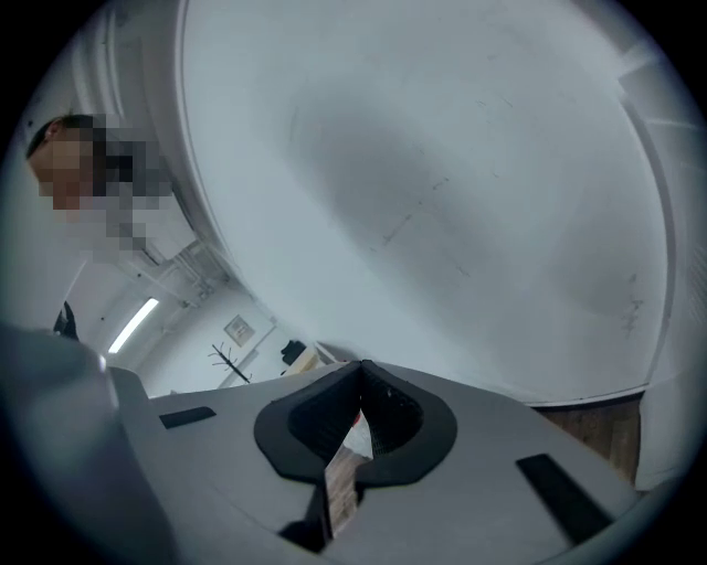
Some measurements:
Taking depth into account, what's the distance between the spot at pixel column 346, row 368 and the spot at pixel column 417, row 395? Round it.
The Euclidean distance from the spot at pixel column 346, row 368 to the spot at pixel column 417, row 395 measures 4 centimeters.
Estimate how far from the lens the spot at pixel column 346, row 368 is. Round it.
The spot at pixel column 346, row 368 has a depth from the camera of 9 centimeters.
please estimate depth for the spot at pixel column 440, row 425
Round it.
The distance between the lens and the spot at pixel column 440, row 425 is 5 centimeters.
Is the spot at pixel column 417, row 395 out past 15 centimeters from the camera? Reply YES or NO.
NO
